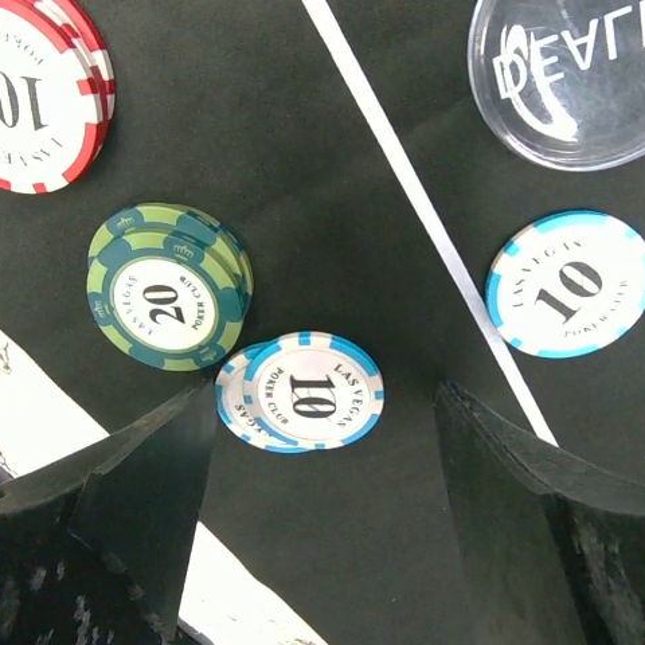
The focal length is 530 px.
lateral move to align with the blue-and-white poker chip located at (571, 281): right: 6.2 centimetres
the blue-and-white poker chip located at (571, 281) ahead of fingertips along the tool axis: 1.0 centimetres
